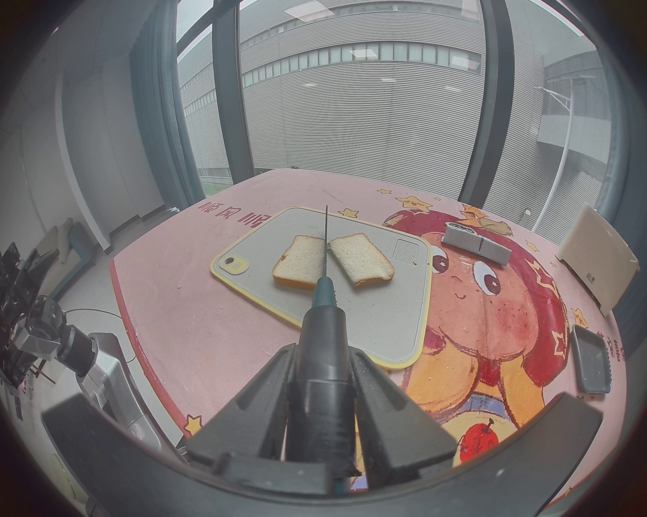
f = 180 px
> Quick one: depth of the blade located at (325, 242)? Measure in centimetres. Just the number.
21.1
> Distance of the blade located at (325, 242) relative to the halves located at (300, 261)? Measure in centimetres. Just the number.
4.1
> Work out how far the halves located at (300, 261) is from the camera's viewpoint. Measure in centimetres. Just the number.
19.2
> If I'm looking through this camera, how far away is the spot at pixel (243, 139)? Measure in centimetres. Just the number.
104.5
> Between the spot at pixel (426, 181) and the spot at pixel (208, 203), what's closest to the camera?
spot at pixel (208, 203)
